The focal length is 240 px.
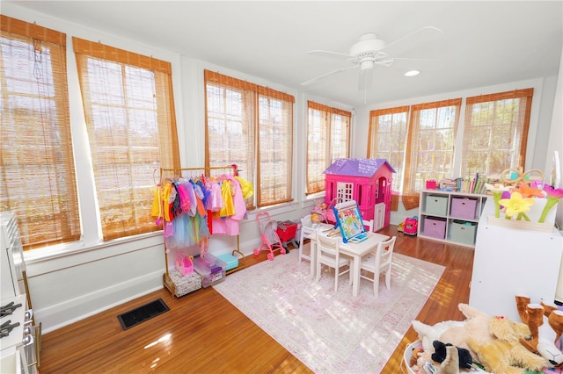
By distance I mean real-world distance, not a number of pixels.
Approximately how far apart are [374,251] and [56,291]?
119 inches

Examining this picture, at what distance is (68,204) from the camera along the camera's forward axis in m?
2.08

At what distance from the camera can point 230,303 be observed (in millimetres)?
2354

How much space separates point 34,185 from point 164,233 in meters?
1.07

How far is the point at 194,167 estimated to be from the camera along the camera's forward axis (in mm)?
2889

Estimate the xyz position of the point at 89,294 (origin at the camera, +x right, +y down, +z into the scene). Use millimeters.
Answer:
(-1796, 1007, 2215)

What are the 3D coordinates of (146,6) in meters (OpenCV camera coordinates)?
(-1.00, -1.34, 1.76)

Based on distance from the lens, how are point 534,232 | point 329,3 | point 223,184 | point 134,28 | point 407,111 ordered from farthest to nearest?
point 407,111, point 223,184, point 134,28, point 329,3, point 534,232

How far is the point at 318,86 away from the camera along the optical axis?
3.75 m

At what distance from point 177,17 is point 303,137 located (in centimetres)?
263

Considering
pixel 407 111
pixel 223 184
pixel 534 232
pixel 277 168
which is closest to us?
pixel 534 232

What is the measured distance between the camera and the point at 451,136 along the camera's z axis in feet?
13.4

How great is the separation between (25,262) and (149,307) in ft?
3.39

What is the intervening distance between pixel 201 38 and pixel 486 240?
111 inches

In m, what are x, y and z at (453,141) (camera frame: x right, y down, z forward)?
(2.96, -0.78, 4.08)

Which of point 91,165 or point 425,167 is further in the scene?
point 425,167

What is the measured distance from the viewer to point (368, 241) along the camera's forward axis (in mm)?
2523

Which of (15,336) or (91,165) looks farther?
(91,165)

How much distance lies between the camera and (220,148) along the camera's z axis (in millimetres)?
3055

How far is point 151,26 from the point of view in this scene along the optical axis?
80.7 inches

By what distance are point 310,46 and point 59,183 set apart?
8.55 ft

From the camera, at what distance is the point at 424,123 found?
4359 millimetres

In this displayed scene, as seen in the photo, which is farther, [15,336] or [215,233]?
[215,233]
